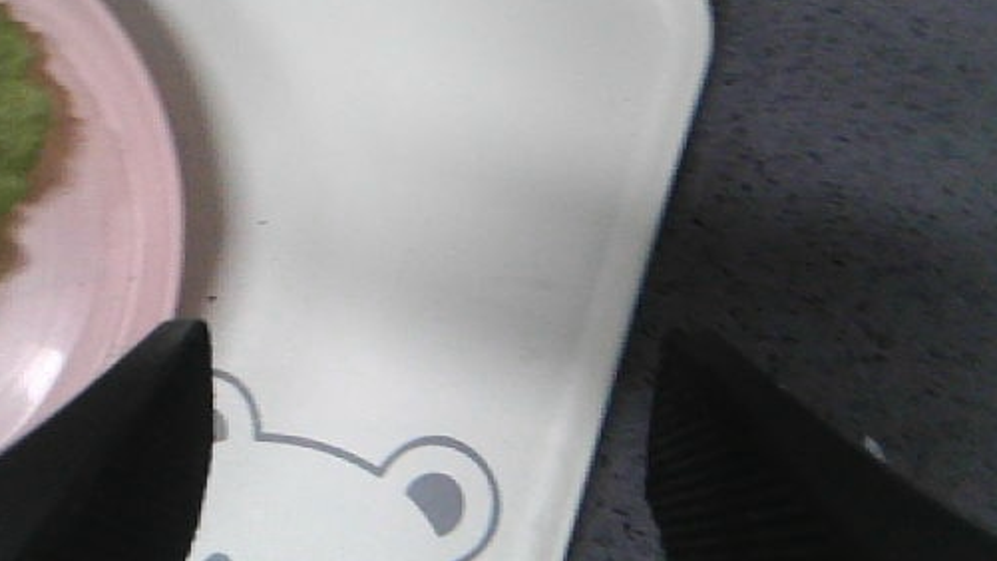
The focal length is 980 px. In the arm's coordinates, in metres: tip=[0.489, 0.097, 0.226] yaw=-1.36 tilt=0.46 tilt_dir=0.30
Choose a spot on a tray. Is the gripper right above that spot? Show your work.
Tray: at (428, 72)
Spot straight below the gripper: (450, 307)
Gap right in the image ≈ -0.008 m
Gap up in the image ≈ 0.068 m
Image right, in the arm's axes = (cos(yaw), sin(yaw)) = (cos(-1.36), sin(-1.36)) = (0.209, -0.978)
Image up, in the arm's axes = (-sin(yaw), cos(yaw)) = (0.978, 0.209)
Move = gap right × image right + gap up × image up = -0.008 × (0.209, -0.978) + 0.068 × (0.978, 0.209) = (0.065, 0.022) m
Target = tip + move = (0.489, 0.097) + (0.065, 0.022) = (0.554, 0.119) m
Distance to move = √(0.065² + 0.022²) = 0.069 m
Lined up (within 0.02 m)? 0.069 ≥ 0.02, so no
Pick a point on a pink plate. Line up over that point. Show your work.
Pink plate: at (88, 281)
Spot straight below the gripper: (450, 307)
Gap right in the image ≈ -0.104 m
Gap up in the image ≈ 0.006 m
Image right, in the arm's axes = (cos(yaw), sin(yaw)) = (cos(-1.36), sin(-1.36)) = (0.209, -0.978)
Image up, in the arm's axes = (-sin(yaw), cos(yaw)) = (0.978, 0.209)
Move = gap right × image right + gap up × image up = -0.104 × (0.209, -0.978) + 0.006 × (0.978, 0.209) = (-0.016, 0.103) m
Target = tip + move = (0.489, 0.097) + (-0.016, 0.103) = (0.473, 0.200) m
Distance to move = √((-0.016)² + 0.103²) = 0.104 m
Lined up to begin with (within 0.02 m)? 0.104 ≥ 0.02, so no
